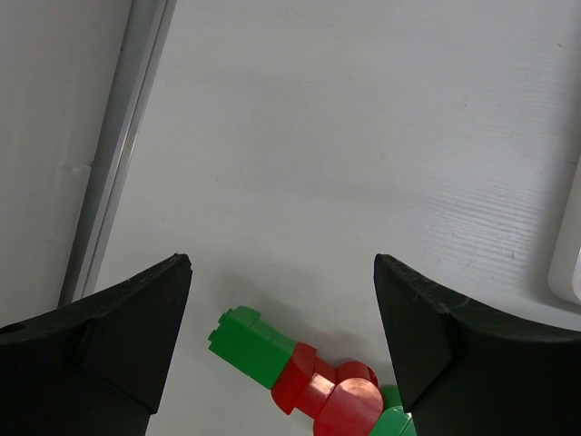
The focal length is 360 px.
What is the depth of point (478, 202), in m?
0.29
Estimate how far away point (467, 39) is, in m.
0.30
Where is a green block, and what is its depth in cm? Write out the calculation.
Position in the image: (245, 341)
Edges: (219, 321), (285, 365)
Size in the image = √((285 − 219)² + (365 − 321)²) = 79 px
Physical size ≈ 6.2 cm
Distance = focal length × physical size / size in the image = 360 × 6.2 / 79 = 28.3 cm
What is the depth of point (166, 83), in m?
0.37
